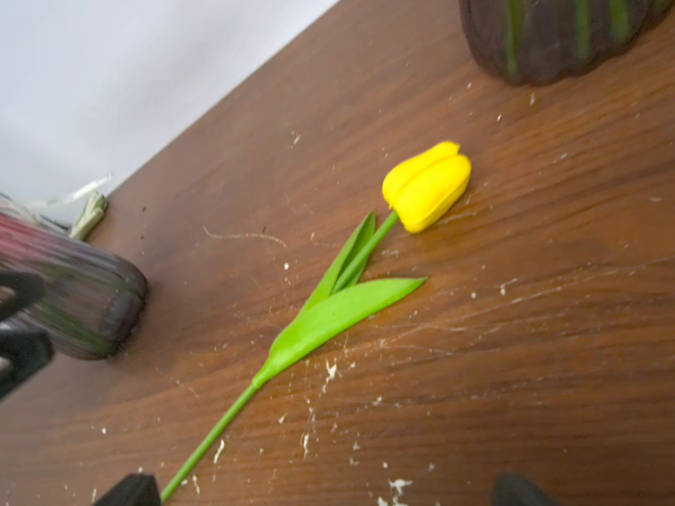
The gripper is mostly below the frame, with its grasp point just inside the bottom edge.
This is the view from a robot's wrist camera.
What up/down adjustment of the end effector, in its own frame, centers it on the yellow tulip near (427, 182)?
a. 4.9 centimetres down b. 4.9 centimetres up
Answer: b.
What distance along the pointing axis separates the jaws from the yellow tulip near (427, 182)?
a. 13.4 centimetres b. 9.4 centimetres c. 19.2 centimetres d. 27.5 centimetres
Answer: a.
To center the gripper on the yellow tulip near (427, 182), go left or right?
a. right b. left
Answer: a.
